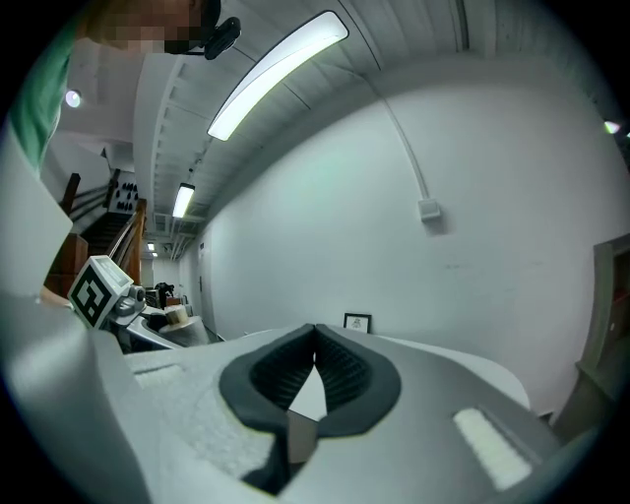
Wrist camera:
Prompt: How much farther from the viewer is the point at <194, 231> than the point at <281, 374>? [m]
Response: 2.97 m.

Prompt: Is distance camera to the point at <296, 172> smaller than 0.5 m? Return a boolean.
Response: False

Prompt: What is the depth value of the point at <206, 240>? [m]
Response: 2.44 m.

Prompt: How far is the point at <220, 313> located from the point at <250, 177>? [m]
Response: 1.93 m.

